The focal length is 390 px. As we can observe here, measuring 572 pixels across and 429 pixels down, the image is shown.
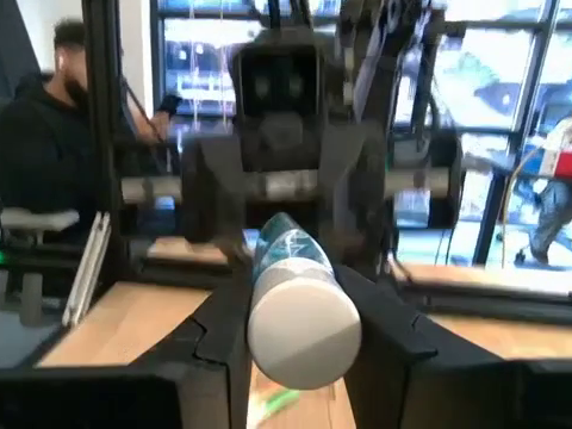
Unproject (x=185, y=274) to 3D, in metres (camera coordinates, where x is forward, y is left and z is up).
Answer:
(0.606, 0.162, -0.096)

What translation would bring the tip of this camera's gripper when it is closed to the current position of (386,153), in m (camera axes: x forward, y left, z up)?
(0.087, -0.047, 0.049)

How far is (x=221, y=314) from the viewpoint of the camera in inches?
2.89

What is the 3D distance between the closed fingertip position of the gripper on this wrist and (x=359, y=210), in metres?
0.08

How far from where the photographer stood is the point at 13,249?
1.980ft

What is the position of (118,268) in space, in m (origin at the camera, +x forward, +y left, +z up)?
(0.555, 0.250, -0.081)

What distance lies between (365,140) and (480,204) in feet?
9.29

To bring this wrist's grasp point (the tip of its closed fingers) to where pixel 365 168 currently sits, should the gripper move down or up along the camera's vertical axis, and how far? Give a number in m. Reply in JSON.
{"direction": "up", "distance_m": 0.040}

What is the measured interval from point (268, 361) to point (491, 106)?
371.3cm

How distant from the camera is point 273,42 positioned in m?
0.20

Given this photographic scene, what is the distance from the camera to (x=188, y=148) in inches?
7.15

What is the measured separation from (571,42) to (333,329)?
3.94m

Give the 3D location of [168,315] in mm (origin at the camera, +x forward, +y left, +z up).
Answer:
(503, 157, -135)

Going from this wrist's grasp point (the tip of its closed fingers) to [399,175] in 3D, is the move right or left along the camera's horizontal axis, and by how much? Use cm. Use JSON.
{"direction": "right", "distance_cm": 5.7}

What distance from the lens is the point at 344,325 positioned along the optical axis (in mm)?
75

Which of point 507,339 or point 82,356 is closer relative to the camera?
point 82,356

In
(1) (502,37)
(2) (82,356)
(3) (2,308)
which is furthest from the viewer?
(1) (502,37)

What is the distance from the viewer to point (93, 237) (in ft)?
1.70

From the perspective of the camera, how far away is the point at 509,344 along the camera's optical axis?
19.98 inches

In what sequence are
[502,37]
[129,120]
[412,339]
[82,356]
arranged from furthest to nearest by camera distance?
[502,37], [129,120], [82,356], [412,339]

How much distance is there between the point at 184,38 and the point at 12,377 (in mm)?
3469

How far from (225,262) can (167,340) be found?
598 mm

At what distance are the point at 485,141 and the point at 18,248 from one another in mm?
3522

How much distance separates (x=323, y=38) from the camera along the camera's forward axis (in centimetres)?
20.3

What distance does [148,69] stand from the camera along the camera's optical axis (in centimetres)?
296.1

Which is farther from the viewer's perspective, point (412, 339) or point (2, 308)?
point (2, 308)

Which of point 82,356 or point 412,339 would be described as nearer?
point 412,339
